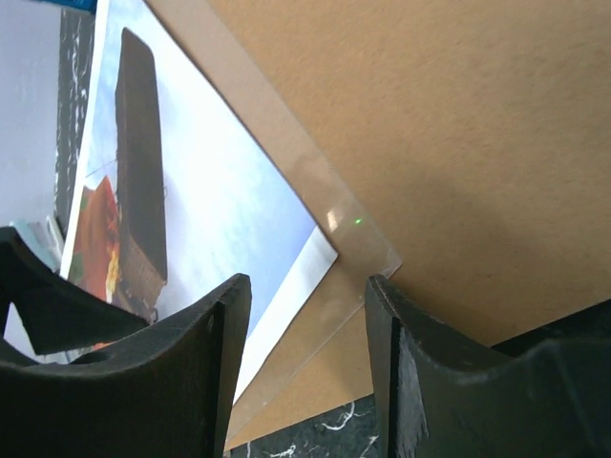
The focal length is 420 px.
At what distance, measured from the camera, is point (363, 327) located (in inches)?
6.29

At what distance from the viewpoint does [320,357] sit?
18.1 cm

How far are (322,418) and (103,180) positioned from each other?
29.9 cm

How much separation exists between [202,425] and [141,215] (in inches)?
10.16

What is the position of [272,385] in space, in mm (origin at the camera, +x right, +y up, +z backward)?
(-17, -80, -211)

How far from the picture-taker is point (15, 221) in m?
0.552

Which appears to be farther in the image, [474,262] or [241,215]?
[241,215]

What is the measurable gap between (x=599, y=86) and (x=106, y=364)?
12.0 cm

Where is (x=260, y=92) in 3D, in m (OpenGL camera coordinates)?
(-0.021, 0.064, -0.194)

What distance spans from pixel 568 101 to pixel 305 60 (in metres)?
0.104

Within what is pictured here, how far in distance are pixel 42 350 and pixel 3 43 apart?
35.0 cm

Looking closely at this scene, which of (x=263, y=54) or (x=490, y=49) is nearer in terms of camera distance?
(x=490, y=49)

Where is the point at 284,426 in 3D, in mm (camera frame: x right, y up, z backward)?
(-11, -100, -208)

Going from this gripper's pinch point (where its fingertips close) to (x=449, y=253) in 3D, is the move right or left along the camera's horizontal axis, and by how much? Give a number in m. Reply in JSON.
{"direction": "right", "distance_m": 0.045}

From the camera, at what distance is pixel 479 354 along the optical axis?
7.2 centimetres

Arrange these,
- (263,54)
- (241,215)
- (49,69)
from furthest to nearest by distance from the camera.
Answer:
(49,69), (241,215), (263,54)

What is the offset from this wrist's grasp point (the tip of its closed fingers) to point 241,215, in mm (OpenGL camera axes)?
(-33, 26, -67)

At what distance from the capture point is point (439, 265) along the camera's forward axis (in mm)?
131

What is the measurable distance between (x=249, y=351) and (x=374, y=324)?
0.403 ft

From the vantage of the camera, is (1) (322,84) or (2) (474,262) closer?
(2) (474,262)

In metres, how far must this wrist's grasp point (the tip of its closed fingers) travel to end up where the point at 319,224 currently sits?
0.032

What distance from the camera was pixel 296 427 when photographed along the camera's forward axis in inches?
8.11

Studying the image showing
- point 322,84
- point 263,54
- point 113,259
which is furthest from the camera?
point 113,259

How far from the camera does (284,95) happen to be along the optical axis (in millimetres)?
182

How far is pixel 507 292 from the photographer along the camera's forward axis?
0.115 metres

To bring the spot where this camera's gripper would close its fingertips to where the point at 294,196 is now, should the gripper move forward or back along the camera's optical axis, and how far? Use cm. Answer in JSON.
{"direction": "forward", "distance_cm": 3.4}

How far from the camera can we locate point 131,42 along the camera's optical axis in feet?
0.996
